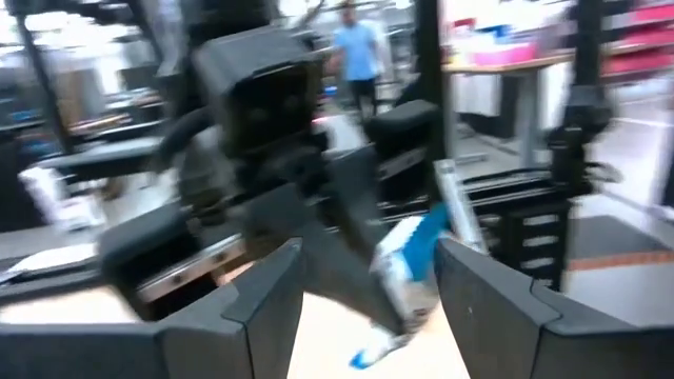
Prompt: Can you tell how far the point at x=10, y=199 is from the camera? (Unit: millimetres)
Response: 3157

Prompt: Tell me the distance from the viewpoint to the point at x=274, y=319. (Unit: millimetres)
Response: 75

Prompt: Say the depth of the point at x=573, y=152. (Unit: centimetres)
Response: 55.2

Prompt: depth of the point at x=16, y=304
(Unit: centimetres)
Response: 49.9

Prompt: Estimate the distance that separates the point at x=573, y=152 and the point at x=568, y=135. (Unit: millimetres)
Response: 29

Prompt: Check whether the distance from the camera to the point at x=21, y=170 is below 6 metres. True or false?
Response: true

